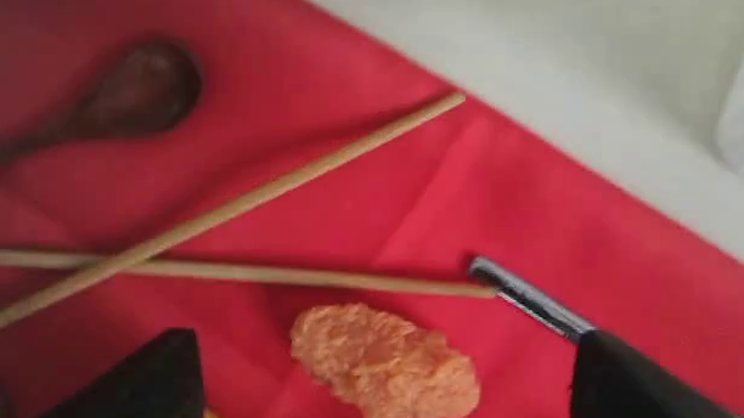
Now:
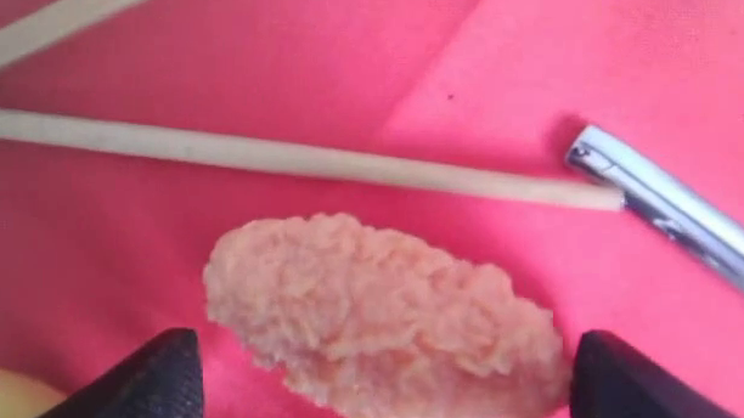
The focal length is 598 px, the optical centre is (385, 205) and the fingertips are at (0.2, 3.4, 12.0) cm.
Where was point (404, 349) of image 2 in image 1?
[391, 370]
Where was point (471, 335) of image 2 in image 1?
[425, 365]
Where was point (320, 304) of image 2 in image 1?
[349, 348]
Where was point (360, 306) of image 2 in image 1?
[369, 349]
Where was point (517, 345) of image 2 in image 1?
[448, 371]
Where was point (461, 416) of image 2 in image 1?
[421, 406]
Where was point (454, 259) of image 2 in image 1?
[417, 327]
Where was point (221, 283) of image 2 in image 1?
[300, 338]
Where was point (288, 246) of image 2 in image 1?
[333, 319]
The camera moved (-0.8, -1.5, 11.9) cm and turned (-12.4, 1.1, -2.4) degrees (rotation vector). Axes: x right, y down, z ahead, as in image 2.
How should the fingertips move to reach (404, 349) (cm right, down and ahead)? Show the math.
In image 1: (391, 370)
Lens distortion: small
Corrected for the turn = (391, 370) rotated by (12.4, -1.1, 2.4) degrees = (375, 237)
Shift in y = 237 - 349 = -112 px
Pixels from centre = 237 - 205 = 32 px
Depth = (focal length * move down - pixels from centre * move ahead) / shift = (598 * (-1.5) - 32 * 11.9) / (-112) = (-897 - 380.8) / (-112) = -1277.8 / (-112) = 11.4 cm
Right of the camera = (x - centre x) * depth / focal length = (404 - 385) * 11.4 / 598 = 0.4 cm
Down from the camera = (y - centre y) * depth / focal length = (349 - 205) * 11.4 / 598 = 2.7 cm
Offset = (right, down, depth) - fingertips = (0.4, 2.7, 11.4) - (0.2, 3.4, 12.0) = (0.2, -0.7, -0.6) cm
Would the fingertips close on that exact spot? yes
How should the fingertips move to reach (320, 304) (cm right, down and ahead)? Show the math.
In image 1: (349, 348)
Lens distortion: small
Corrected for the turn = (349, 348) rotated by (12.4, -1.1, 2.4) degrees = (335, 214)
Shift in y = 214 - 304 = -90 px
Pixels from centre = 214 - 205 = 9 px
Depth = (focal length * move down - pixels from centre * move ahead) / shift = (598 * (-1.5) - 9 * 11.9) / (-90) = (-897 - 107.1) / (-90) = -1004.1 / (-90) = 11.2 cm
Right of the camera = (x - centre x) * depth / focal length = (320 - 385) * 11.2 / 598 = -1.2 cm
Down from the camera = (y - centre y) * depth / focal length = (304 - 205) * 11.2 / 598 = 1.9 cm
Offset = (right, down, depth) - fingertips = (-1.2, 1.9, 11.2) - (0.2, 3.4, 12.0) = (-1.4, -1.5, -0.8) cm
Would the fingertips close on that exact spot? maybe
